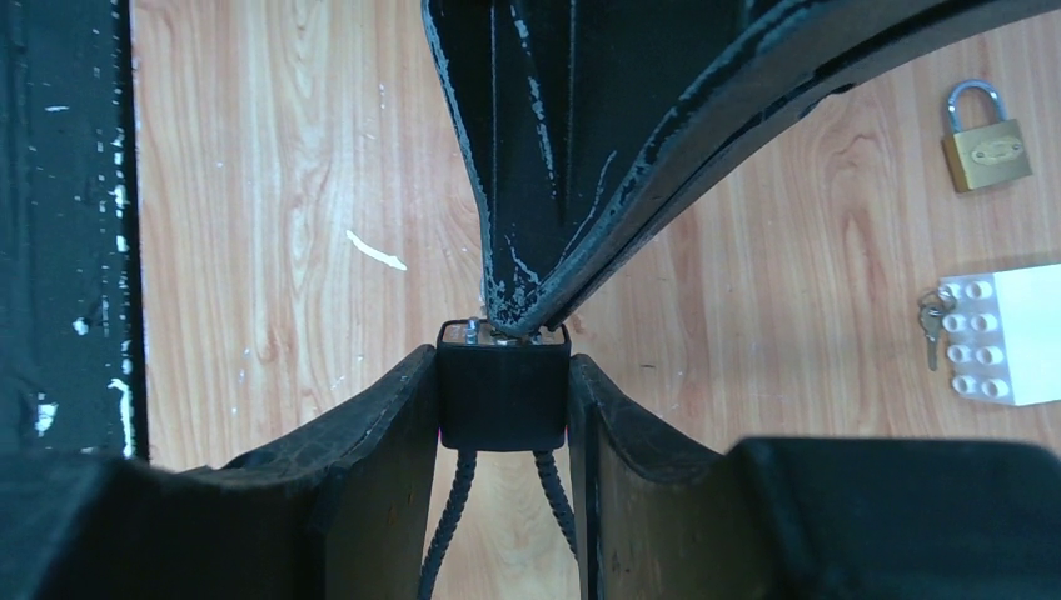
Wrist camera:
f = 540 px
**I need the length of the brass padlock. Roughly is fine. Tell me briefly.**
I'd say 60 millimetres.

**What distance is the brass padlock from the camera at? Roughly is fine. Tell me briefly.**
Looks like 278 millimetres.

**What would you say the width of the brass padlock is? Roughly is fine. Tell me briefly.**
37 millimetres wide.

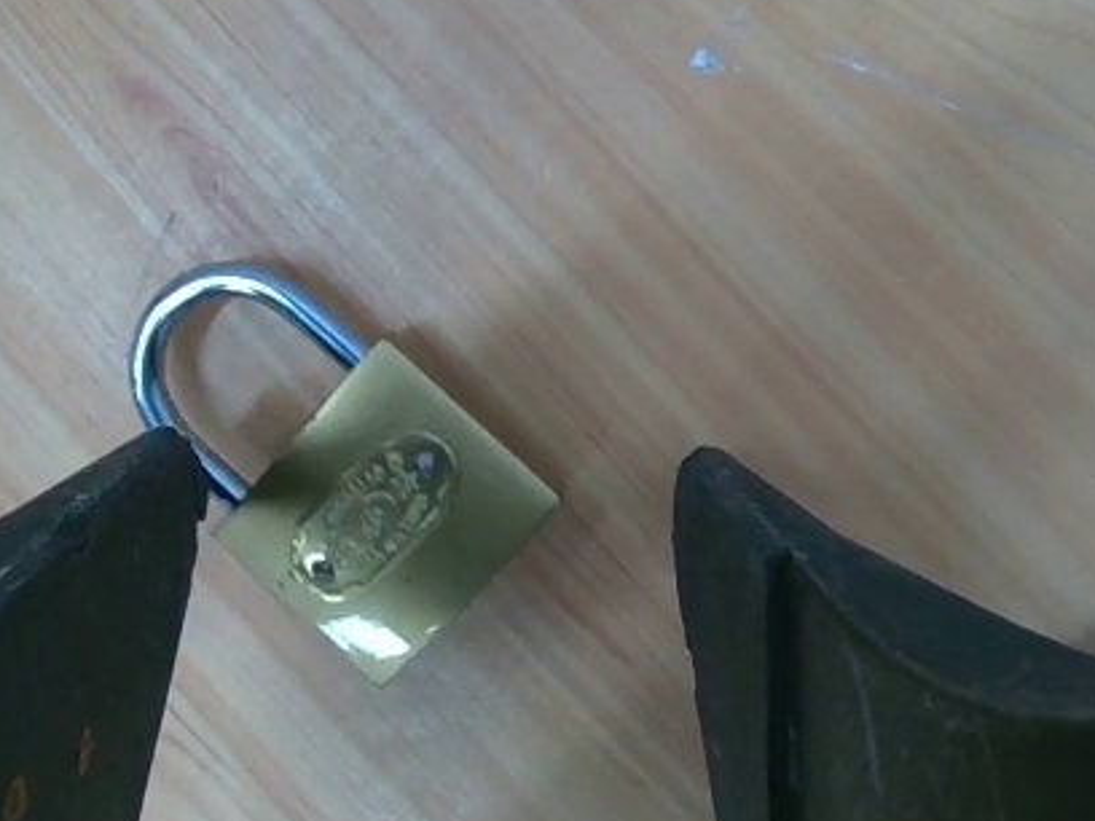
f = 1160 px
**I need the length of the small brass padlock. Roughly is fine. Tell me briefly.**
I'd say 59 millimetres.

**What distance is the small brass padlock from the camera at? Roughly is fine. Tell me briefly.**
Looks like 150 millimetres.

**What would you say the width of the small brass padlock is? Roughly is fine. Tell me briefly.**
35 millimetres wide.

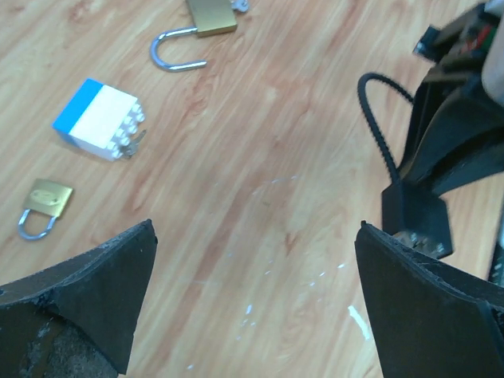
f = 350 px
**What distance is the brass padlock near <46, 200> from the camera at? Roughly is fine. Tell me briefly.**
Looks like 326 millimetres.

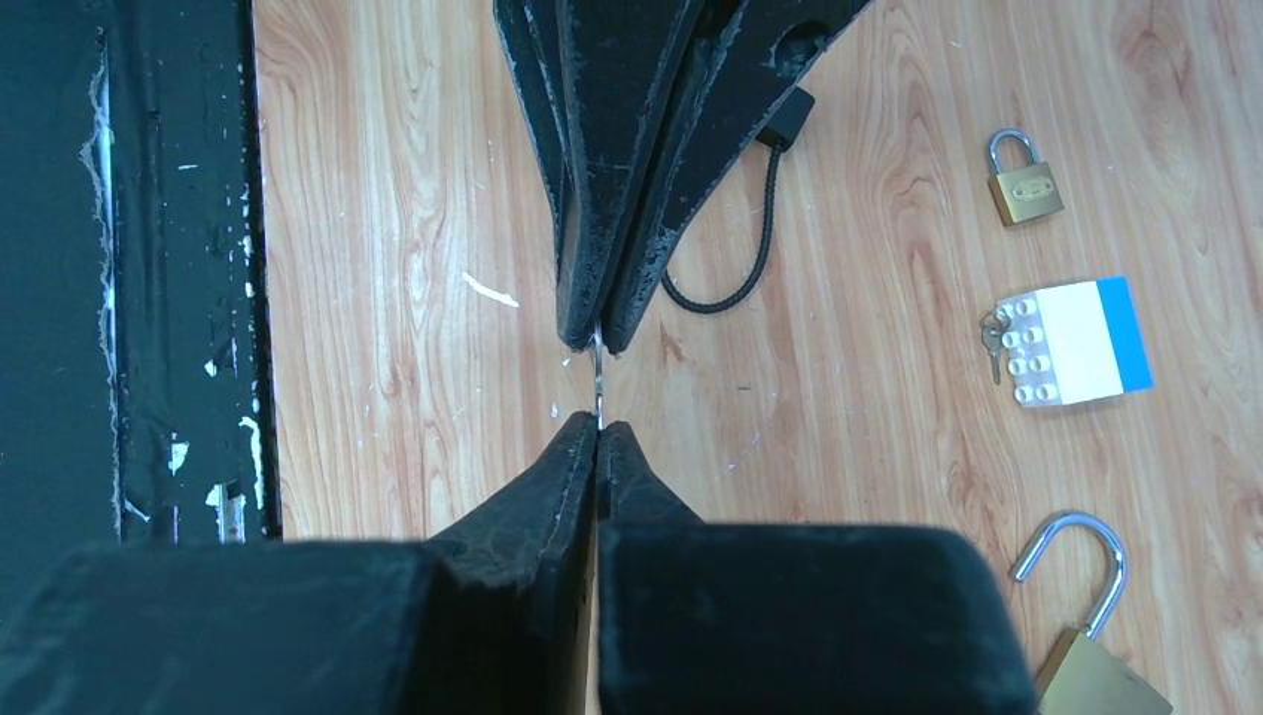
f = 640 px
**What distance is the small brass padlock near <1023, 186> from the camera at? Roughly is fine. Tell me briefly.**
Looks like 376 millimetres.

